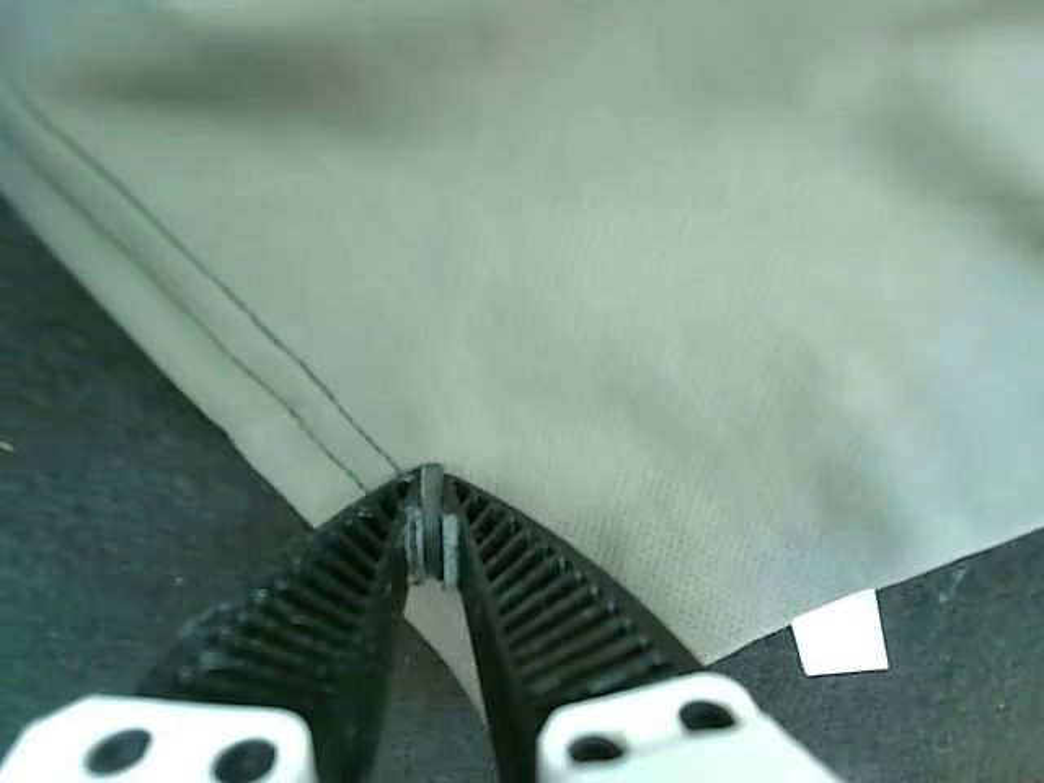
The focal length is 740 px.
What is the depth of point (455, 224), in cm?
14.3
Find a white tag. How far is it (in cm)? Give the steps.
Pixel: (840, 633)
Opposite edges: (796, 644), (881, 629)
Size in pixels = √((881 − 796)² + (644 − 629)²) = 86 px
Physical size ≈ 1.9 cm
Depth = focal length × physical size / size in pixels = 740 × 1.9 / 86 = 16.3 cm
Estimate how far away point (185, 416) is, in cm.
14.3
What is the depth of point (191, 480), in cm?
14.7
